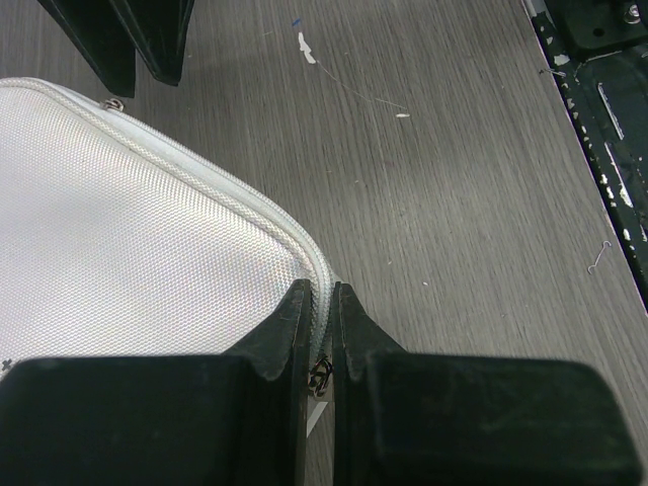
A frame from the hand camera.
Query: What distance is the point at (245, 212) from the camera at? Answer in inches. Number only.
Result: 6.1
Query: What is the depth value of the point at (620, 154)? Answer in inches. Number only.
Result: 8.9
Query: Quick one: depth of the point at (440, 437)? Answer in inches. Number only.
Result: 1.2
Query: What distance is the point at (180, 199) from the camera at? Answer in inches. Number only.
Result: 6.3
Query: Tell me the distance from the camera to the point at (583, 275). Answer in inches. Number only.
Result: 8.4
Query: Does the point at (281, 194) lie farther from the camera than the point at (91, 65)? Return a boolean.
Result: True
